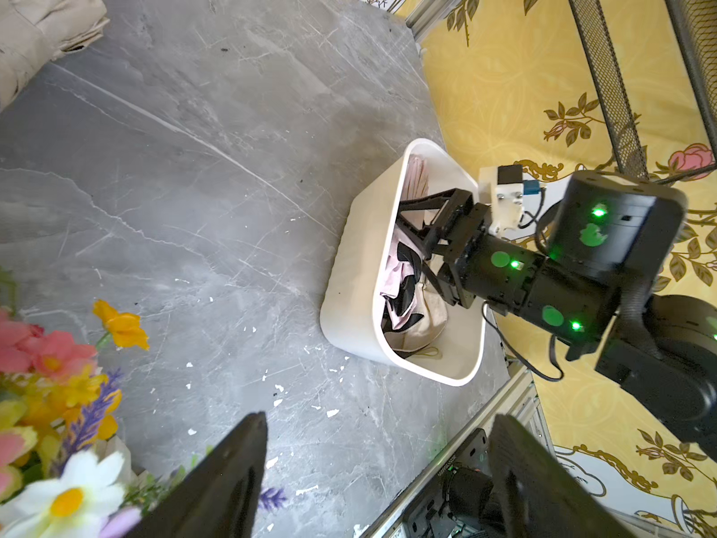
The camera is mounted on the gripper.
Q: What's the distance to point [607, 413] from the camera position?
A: 54.7 centimeters.
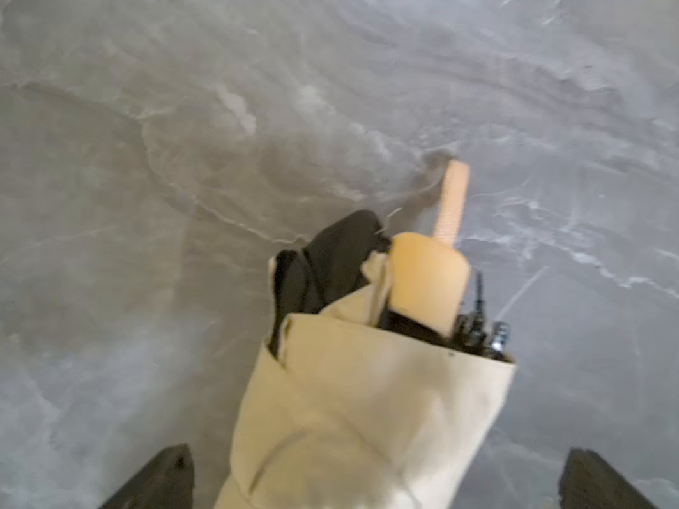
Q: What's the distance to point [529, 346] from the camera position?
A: 18.7 centimeters.
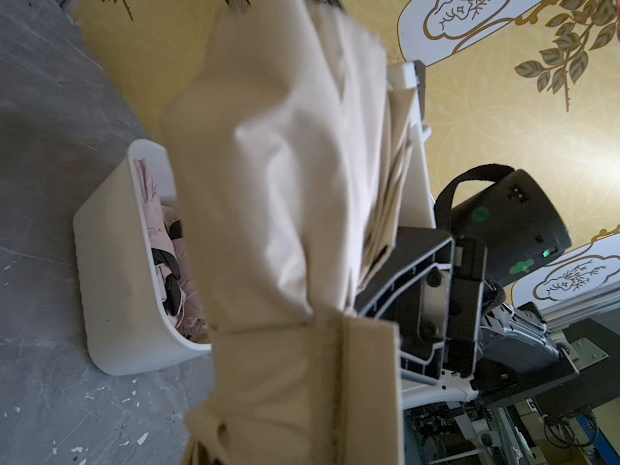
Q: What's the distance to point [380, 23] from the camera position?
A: 61.9 centimeters.
